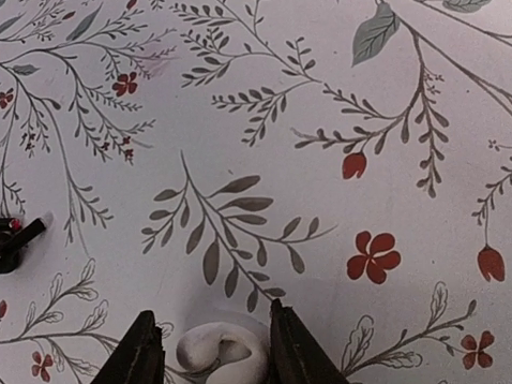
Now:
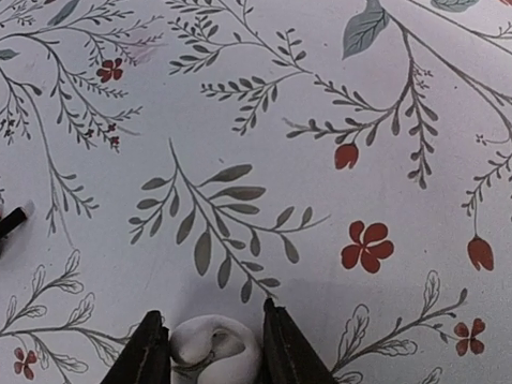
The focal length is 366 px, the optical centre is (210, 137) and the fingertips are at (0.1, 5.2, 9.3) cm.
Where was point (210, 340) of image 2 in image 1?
[217, 347]
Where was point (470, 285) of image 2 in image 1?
[479, 297]
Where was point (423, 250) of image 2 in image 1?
[431, 261]
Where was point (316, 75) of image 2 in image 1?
[325, 84]
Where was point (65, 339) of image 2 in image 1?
[80, 344]
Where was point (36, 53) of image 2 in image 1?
[56, 68]
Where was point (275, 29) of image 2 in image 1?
[285, 38]
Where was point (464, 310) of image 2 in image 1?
[472, 322]
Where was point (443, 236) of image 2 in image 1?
[453, 246]
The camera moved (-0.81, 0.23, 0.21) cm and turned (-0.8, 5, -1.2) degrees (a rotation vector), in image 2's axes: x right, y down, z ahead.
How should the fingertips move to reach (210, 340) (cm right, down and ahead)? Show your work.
Same point in image 1: (217, 347)
Lens distortion: large, but it has little effect on this depth
Without the rotation = (217, 347) rotated by (0.8, -5, 1.2) degrees = (181, 341)
Disparity in x = 181 − 210 = -29 px
Pixels from centre = 181 − 210 = -29 px
Depth = (focal length × move right − pixels from centre × move ahead) / disparity = (366 × (-0.81) − (-29) × 0.21) / (-29) = (-296.46 − (-6.09)) / (-29) = -290.37 / (-29) = 10.0 cm
Right of the camera ≈ 0.0 cm
Down from the camera ≈ 6.2 cm
From the fingertips = (right, down, depth) − fingertips = (0.0, 6.2, 10.0) − (0.1, 5.2, 9.3) = (-0.1, 1.0, 0.7) cm
Between the fingers? maybe
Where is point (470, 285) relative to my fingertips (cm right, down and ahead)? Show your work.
Same point in image 1: (479, 297)
Lens distortion: large, but it has little effect on this depth
Without the rotation = (479, 297) rotated by (0.8, -5, 1.2) degrees = (428, 287)
Disparity in x = 428 − 470 = -42 px
Pixels from centre = 428 − 210 = 218 px
Depth = (focal length × move right − pixels from centre × move ahead) / disparity = (366 × (-0.81) − 218 × 0.21) / (-42) = (-296.46 − 45.78) / (-42) = -342.24 / (-42) = 8.1 cm
Right of the camera ≈ 7.6 cm
Down from the camera ≈ 4.3 cm
From the fingertips = (right, down, depth) − fingertips = (7.6, 4.3, 8.1) − (0.1, 5.2, 9.3) = (7.5, -0.9, -1.2) cm
Between the fingers? no
